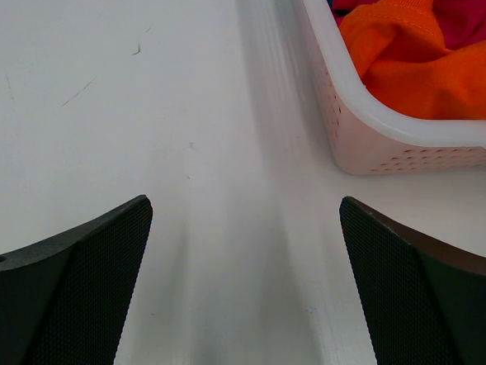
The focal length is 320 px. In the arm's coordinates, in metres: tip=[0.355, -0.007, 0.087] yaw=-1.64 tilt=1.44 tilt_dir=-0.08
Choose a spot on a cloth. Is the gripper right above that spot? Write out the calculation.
Cloth: pixel (425, 80)
Going straight down, the gripper lands at: (239, 252)
Gap right in the image ≈ 0.083 m
Gap up in the image ≈ 0.049 m
Image right, in the arm's axes = (cos(yaw), sin(yaw)) = (cos(-1.64), sin(-1.64)) = (-0.069, -0.998)
Image up, in the arm's axes = (-sin(yaw), cos(yaw)) = (0.998, -0.069)
Move = gap right × image right + gap up × image up = 0.083 × (-0.069, -0.998) + 0.049 × (0.998, -0.069) = (0.043, -0.086) m
Target = tip + move = (0.355, -0.007) + (0.043, -0.086) = (0.398, -0.093) m
Length of the move = √(0.043² + (-0.086)²) = 0.096 m
Lined up (within 0.02 m)? 0.096 ≥ 0.02, so no
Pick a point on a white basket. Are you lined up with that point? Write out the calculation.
White basket: pixel (375, 139)
Going straight down, the gripper lands at: (239, 252)
Gap right in the image ≈ 0.071 m
Gap up in the image ≈ 0.042 m
Image right, in the arm's axes = (cos(yaw), sin(yaw)) = (cos(-1.64), sin(-1.64)) = (-0.069, -0.998)
Image up, in the arm's axes = (-sin(yaw), cos(yaw)) = (0.998, -0.069)
Move = gap right × image right + gap up × image up = 0.071 × (-0.069, -0.998) + 0.042 × (0.998, -0.069) = (0.037, -0.074) m
Target = tip + move = (0.355, -0.007) + (0.037, -0.074) = (0.392, -0.081) m
Length of the move = √(0.037² + (-0.074)²) = 0.083 m
Lined up (within 0.02 m)? 0.083 ≥ 0.02, so no
